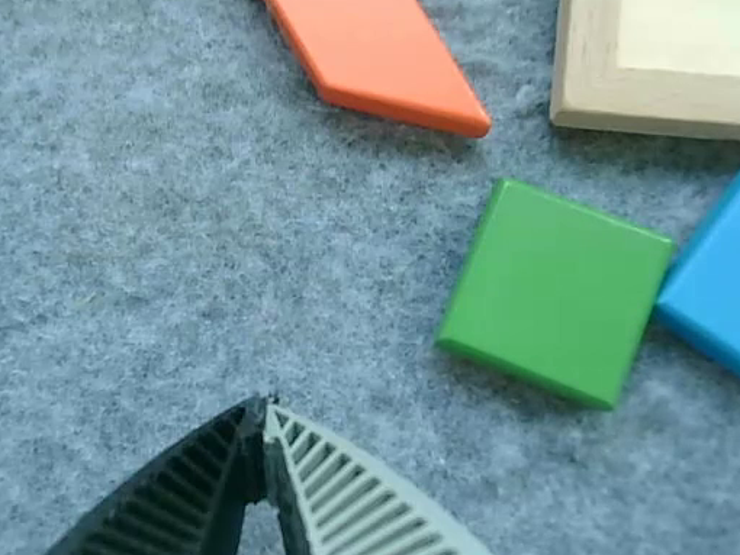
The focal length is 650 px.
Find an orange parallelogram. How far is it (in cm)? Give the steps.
Pixel: (366, 42)
Edges: (314, 86), (427, 17)
Span in the image = sqrt((427 - 314)^2 + (86 - 17)^2) = 132 px
Real span ≈ 2.6 cm
Depth = focal length * real span / span in the image = 650 * 2.6 / 132 = 12.8 cm
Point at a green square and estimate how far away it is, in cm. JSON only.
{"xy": [555, 310], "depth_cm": 12.4}
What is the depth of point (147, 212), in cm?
14.2
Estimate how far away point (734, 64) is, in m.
0.133
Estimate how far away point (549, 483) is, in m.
0.130
